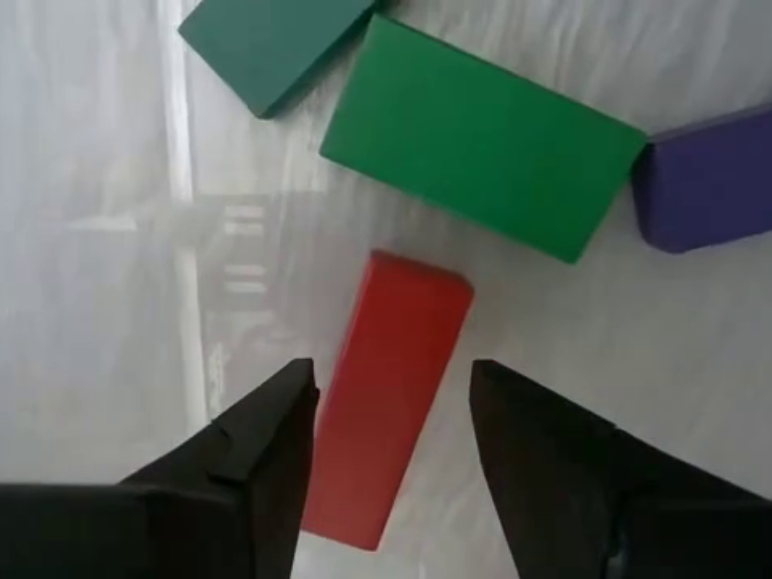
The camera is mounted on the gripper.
Input: Depth check: which is nearer the camera, the red block located at (388, 394) or the green block located at (484, 132)? Answer in a sentence.
Output: Of the red block located at (388, 394) and the green block located at (484, 132), nearest the camera position is the green block.
